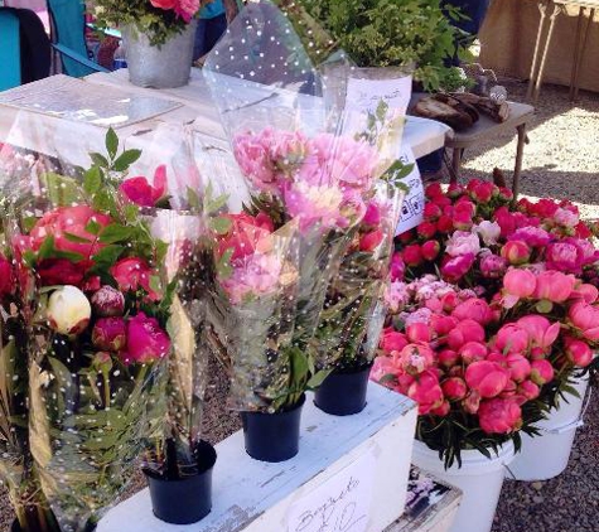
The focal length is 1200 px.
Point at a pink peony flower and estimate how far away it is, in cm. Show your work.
Position in the image: (69, 228)
Endpoints: (29, 233), (111, 222)
Apparent size = √((111 − 29)² + (233 − 222)²) = 83 px
True size ≈ 13.6 cm
Depth = focal length × true size ÷ apparent size = 1200 × 13.6 ÷ 83 = 196.6 cm
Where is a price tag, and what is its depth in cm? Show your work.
Position in the image: (412, 194)
Endpoints: (409, 146), (410, 228)
Apparent size = √((410 − 409)² + (228 − 146)²) = 82 px
True size ≈ 23.0 cm
Depth = focal length × true size ÷ apparent size = 1200 × 23.0 ÷ 82 = 336.6 cm
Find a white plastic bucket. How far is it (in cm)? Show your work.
Position in the image: (551, 441)
Endpoints: (523, 479), (588, 377)
Apparent size = √((588 − 523)² + (479 − 377)²) = 121 px
True size ≈ 35.6 cm
Depth = focal length × true size ÷ apparent size = 1200 × 35.6 ÷ 121 = 353.1 cm
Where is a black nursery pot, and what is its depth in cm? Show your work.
Position in the image: (184, 492)
Endpoints: (159, 518), (216, 451)
Apparent size = √((216 − 159)² + (518 − 451)²) = 88 px
True size ≈ 16.2 cm
Depth = focal length × true size ÷ apparent size = 1200 × 16.2 ÷ 88 = 220.9 cm
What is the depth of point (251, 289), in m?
2.118
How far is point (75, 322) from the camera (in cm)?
191.0
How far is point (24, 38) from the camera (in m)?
5.231
